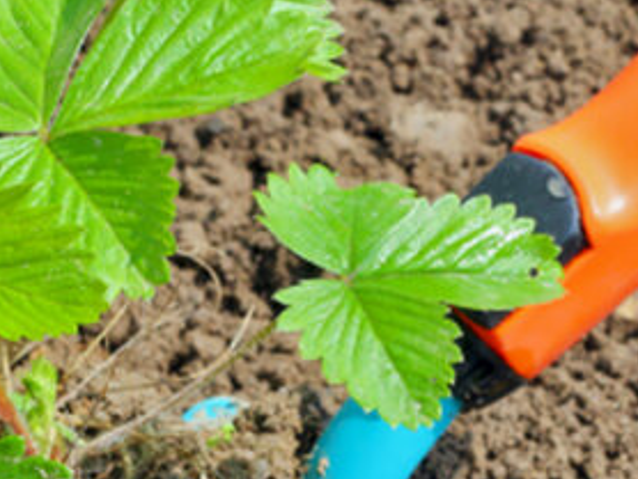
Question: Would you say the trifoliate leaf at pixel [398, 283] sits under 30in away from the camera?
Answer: yes

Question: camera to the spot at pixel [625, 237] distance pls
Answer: 17.1in

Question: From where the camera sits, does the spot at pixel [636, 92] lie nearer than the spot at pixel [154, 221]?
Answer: no

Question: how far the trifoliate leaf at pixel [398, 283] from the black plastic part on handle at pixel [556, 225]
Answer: 1.6in

